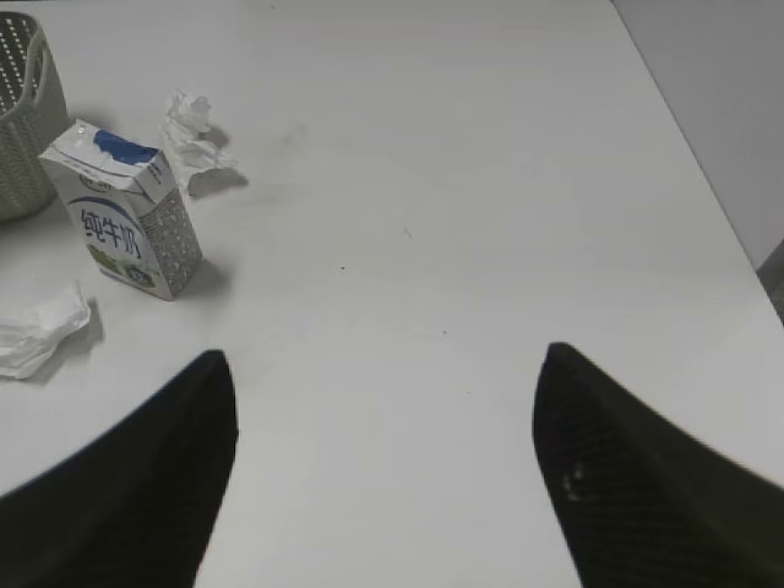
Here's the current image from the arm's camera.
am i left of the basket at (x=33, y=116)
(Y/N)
N

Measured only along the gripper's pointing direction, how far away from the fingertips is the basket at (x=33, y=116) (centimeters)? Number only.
35.6

